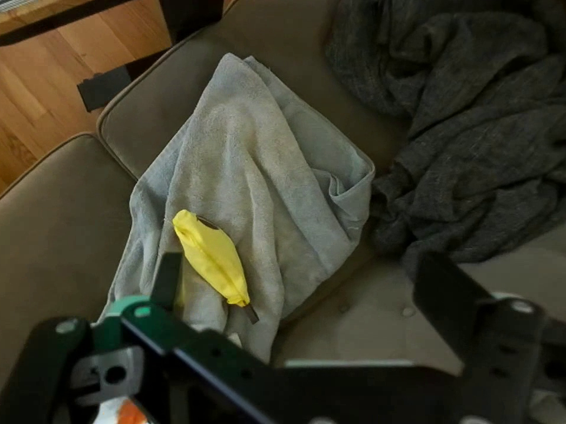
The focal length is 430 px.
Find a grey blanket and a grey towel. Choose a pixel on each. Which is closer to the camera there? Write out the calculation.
Grey blanket: pixel (473, 66), depth ≈ 67.7 cm
Grey towel: pixel (257, 166), depth ≈ 76.6 cm
Depths: 67.7 < 76.6
Closer: grey blanket
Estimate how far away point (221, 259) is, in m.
0.759
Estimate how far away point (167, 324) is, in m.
0.110
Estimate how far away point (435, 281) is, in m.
0.146
